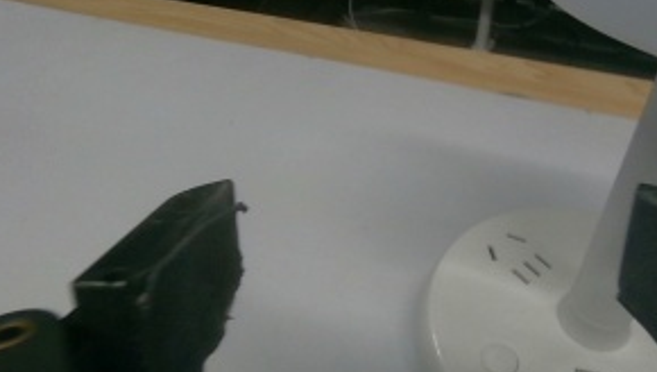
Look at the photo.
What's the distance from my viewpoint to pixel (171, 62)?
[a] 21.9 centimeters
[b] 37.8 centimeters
b
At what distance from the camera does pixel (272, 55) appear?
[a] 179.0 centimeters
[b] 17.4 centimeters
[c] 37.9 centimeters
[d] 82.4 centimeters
c
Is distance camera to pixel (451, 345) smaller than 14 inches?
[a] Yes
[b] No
a
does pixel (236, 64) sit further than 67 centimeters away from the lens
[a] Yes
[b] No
b
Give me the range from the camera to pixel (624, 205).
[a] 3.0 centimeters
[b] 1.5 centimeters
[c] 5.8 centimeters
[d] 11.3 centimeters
d
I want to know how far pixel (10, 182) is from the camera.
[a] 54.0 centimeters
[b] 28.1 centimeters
b
